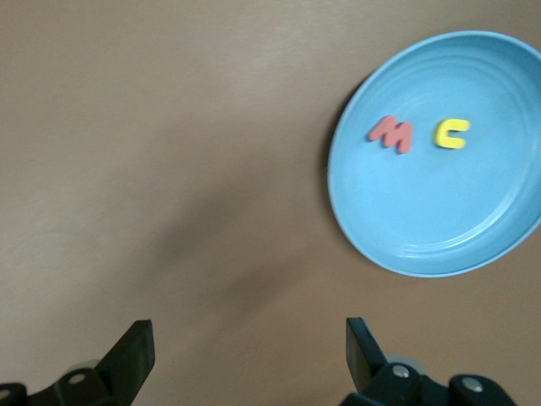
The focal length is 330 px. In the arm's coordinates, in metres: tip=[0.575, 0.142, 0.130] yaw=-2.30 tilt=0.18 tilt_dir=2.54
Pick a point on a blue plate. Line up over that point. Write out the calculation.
Blue plate: at (433, 211)
Going straight down, the gripper lands at: (255, 227)
Error right in the image ≈ 0.159 m
Error up in the image ≈ 0.014 m
Image right, in the arm's axes = (cos(yaw), sin(yaw)) = (cos(-2.30), sin(-2.30)) = (-0.666, -0.746)
Image up, in the arm's axes = (-sin(yaw), cos(yaw)) = (0.746, -0.666)
Move = error right × image right + error up × image up = 0.159 × (-0.666, -0.746) + 0.014 × (0.746, -0.666) = (-0.095, -0.128) m
Target = tip + move = (0.575, 0.142) + (-0.095, -0.128) = (0.480, 0.014) m
Length of the move = √((-0.095)² + (-0.128)²) = 0.159 m
Lined up before the move (within 0.02 m)? 0.159 ≥ 0.02, so no
